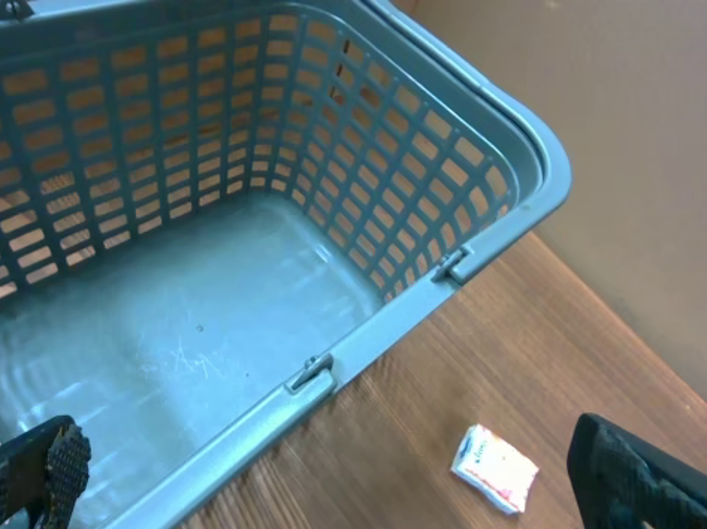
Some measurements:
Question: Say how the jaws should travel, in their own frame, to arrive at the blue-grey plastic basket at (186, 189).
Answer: left by 14.5 cm; down by 7.0 cm; forward by 40.8 cm

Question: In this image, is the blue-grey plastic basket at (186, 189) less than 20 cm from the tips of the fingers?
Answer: no

